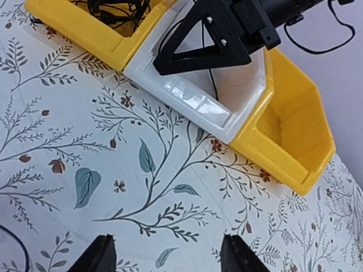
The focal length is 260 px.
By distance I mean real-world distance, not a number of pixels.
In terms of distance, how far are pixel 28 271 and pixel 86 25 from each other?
0.658 ft

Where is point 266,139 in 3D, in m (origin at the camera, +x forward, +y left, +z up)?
(0.258, -0.085, -0.004)

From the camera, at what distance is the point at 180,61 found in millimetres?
217

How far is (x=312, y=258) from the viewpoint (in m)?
0.27

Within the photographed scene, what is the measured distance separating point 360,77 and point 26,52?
570mm

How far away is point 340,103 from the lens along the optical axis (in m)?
0.49

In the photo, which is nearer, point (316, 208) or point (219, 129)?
point (219, 129)

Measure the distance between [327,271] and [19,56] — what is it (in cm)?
42.2

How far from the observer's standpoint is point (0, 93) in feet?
0.57

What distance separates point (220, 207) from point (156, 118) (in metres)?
0.10

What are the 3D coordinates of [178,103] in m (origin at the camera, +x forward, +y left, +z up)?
(0.235, 0.003, 0.029)

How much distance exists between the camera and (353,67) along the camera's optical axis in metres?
0.45

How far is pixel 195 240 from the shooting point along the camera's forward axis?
8.13 inches

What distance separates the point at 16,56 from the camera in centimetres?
19.9

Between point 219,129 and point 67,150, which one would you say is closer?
point 67,150

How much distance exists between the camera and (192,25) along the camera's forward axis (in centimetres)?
19.5

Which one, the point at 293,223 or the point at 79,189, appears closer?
the point at 79,189
